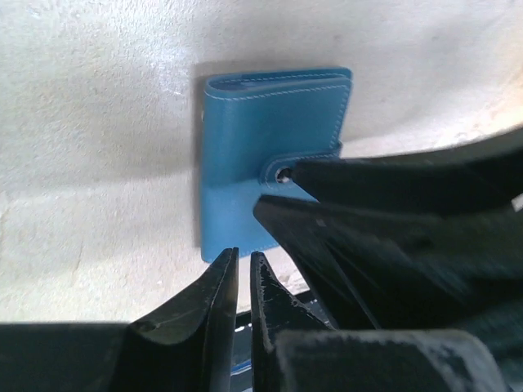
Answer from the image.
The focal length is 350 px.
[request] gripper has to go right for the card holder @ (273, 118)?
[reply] yes
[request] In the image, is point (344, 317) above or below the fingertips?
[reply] Point (344, 317) appears below the fingertips in the image.
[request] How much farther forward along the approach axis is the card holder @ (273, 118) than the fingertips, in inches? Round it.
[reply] It's 2 in.
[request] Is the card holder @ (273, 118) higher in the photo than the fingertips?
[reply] Yes.
